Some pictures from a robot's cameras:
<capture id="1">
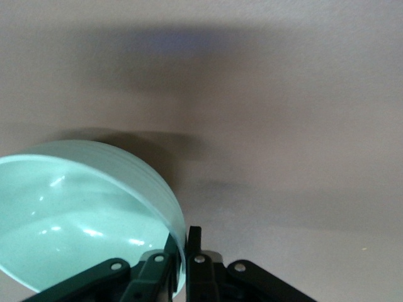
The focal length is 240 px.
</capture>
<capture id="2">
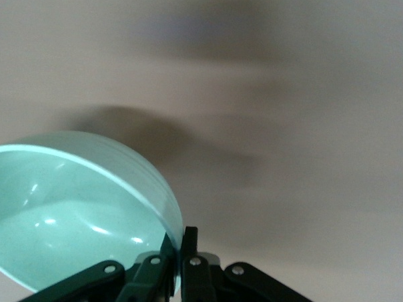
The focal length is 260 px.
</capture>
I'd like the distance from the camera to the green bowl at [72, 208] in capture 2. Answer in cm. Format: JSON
{"result_cm": 18}
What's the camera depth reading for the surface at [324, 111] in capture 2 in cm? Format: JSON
{"result_cm": 16}
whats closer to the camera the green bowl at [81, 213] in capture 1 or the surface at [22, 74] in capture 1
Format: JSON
{"result": "surface at [22, 74] in capture 1"}
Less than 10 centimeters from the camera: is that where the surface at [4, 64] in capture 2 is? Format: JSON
{"result": false}
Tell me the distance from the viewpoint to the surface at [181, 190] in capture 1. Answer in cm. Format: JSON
{"result_cm": 19}
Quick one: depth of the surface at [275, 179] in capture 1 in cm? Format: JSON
{"result_cm": 17}
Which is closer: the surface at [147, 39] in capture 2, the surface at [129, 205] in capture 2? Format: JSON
{"result": "surface at [147, 39] in capture 2"}
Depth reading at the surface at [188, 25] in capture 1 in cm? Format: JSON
{"result_cm": 13}
